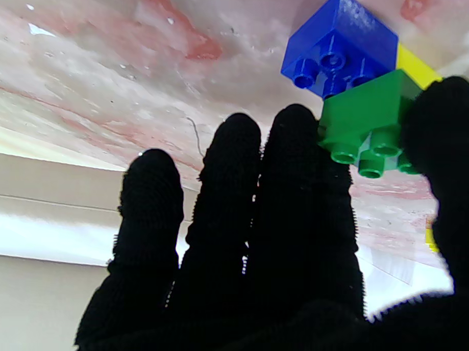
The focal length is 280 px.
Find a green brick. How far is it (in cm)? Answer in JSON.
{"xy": [363, 114], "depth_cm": 9.5}
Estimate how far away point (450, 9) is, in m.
0.096
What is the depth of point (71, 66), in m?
0.193
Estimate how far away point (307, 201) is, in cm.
10.3
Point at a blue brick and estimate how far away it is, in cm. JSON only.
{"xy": [342, 47], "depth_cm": 9.5}
